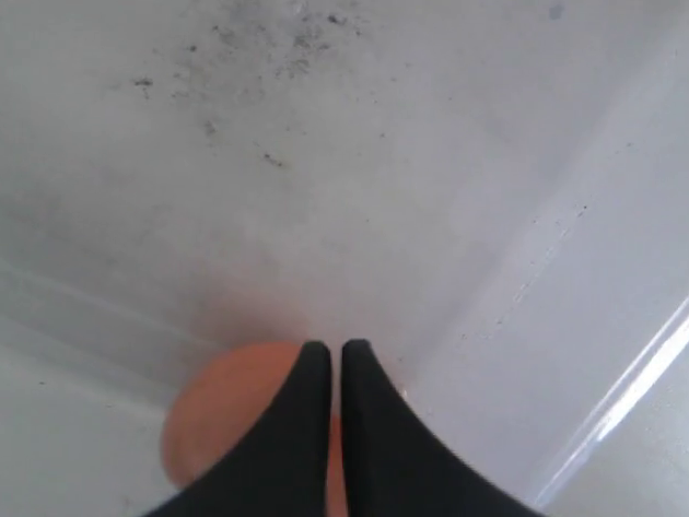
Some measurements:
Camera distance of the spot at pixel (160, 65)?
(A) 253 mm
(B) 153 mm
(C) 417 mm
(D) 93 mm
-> B
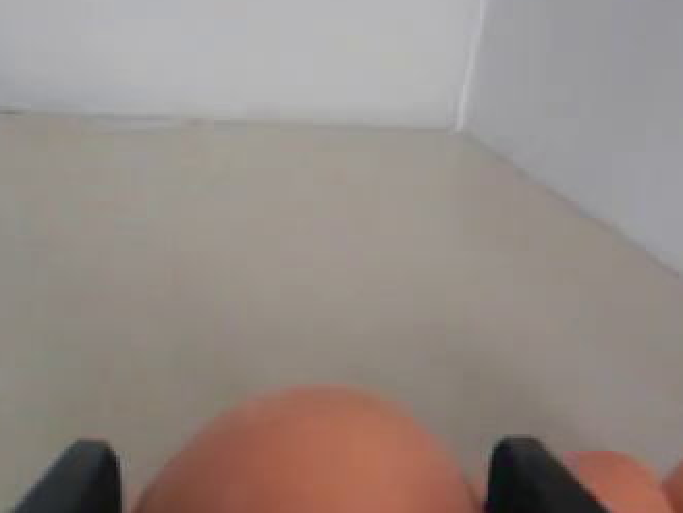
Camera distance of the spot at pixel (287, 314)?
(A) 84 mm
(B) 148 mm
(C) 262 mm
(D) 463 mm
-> D
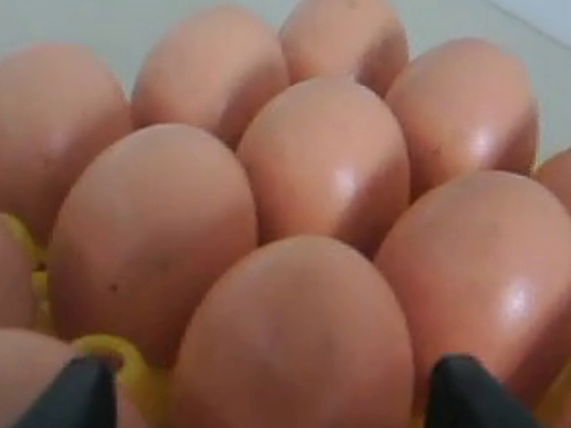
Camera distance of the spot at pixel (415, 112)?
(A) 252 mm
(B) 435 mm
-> A
